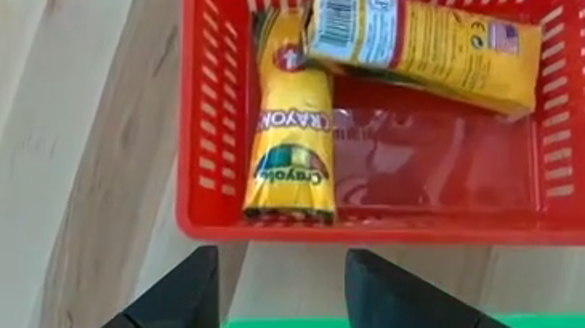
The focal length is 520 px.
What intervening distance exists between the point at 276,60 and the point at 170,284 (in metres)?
0.14

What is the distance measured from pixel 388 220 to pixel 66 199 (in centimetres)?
14.6

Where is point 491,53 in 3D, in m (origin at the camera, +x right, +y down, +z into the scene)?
(0.075, -0.042, 0.210)

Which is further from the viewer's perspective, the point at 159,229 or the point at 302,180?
the point at 159,229

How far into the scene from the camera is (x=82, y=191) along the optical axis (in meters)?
0.23

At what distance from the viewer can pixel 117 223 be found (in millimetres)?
230

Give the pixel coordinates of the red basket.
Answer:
(422, 224)

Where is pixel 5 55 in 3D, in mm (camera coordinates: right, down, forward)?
(-143, -55, 246)

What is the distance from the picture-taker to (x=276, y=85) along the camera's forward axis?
0.661ft

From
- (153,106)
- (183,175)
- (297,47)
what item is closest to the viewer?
(183,175)

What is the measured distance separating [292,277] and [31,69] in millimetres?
161

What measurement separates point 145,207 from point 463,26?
152 millimetres

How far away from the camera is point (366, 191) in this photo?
226 millimetres

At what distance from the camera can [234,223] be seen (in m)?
0.19

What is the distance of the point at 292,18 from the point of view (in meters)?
0.22

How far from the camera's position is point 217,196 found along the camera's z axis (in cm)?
19.7

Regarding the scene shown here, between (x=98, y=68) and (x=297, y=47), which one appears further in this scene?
(x=98, y=68)

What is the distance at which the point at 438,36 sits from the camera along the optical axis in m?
0.20
